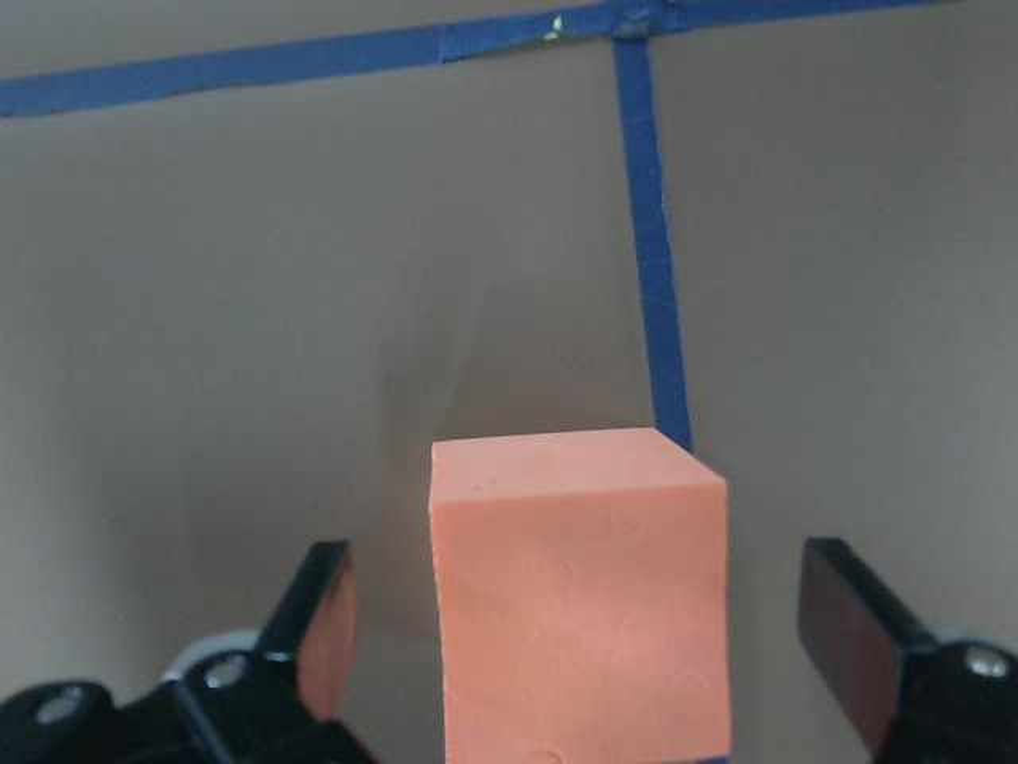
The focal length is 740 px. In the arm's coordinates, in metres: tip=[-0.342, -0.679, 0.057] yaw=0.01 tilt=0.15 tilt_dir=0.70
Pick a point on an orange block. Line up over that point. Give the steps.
Orange block: pixel (578, 541)
Where the gripper would land: (575, 560)
Offset right in the image ≈ 0.000 m
Offset up in the image ≈ 0.007 m
Image right, in the arm's axes = (cos(yaw), sin(yaw)) = (cos(0.01), sin(0.01)) = (1.000, 0.010)
Image up, in the arm's axes = (-sin(yaw), cos(yaw)) = (-0.010, 1.000)
Move = offset right * image right + offset up * image up = 0.000 * (1.000, 0.010) + 0.007 * (-0.010, 1.000) = (0.000, 0.007) m
New position = tip + move = (-0.342, -0.679) + (0.000, 0.007) = (-0.342, -0.672) m
Distance to move = sqrt(0.000^2 + 0.007^2) = 0.007 m
Lined up already (within 0.02 m)? 0.007 < 0.02, so yes
